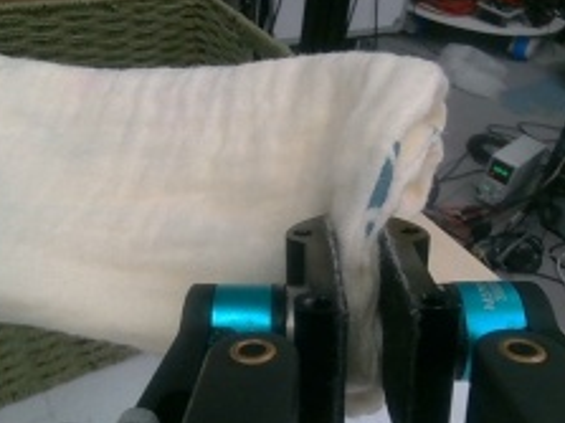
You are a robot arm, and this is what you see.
depth at the spot at x=485, y=67 ... 244 cm
the spot at x=127, y=393 depth ... 31 cm
nearer to lens (the spot at x=563, y=267 / the spot at x=54, y=355) ... The spot at x=54, y=355
